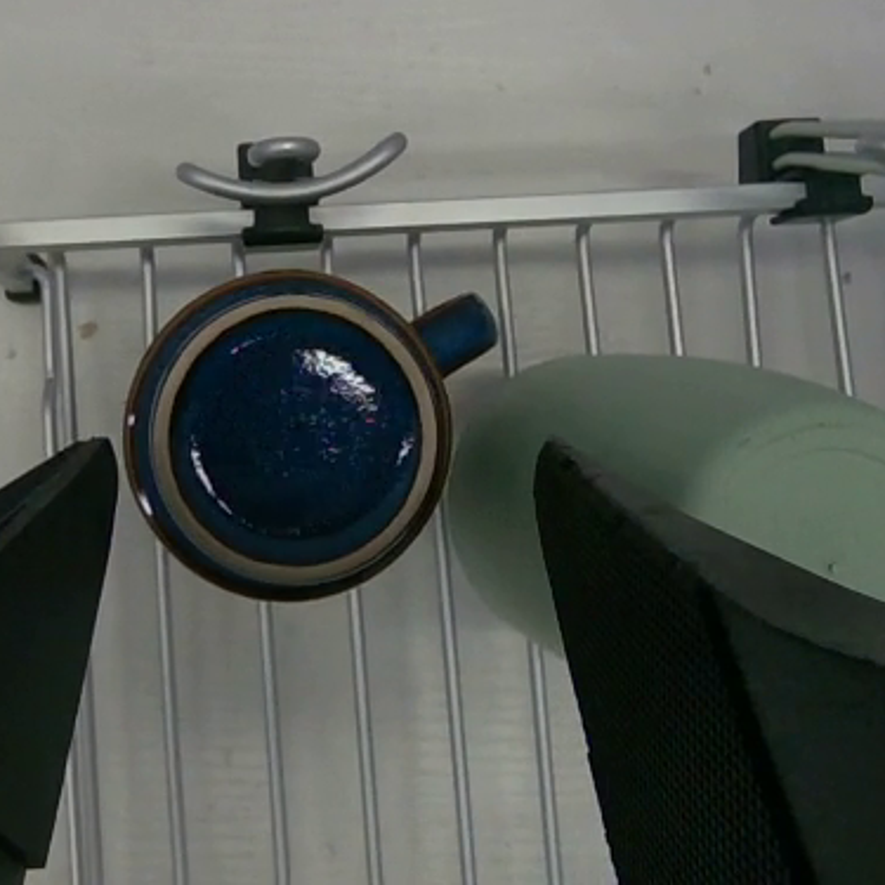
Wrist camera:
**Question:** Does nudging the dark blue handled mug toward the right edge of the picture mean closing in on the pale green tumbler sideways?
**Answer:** yes

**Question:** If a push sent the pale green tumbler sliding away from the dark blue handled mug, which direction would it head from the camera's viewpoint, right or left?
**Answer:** right

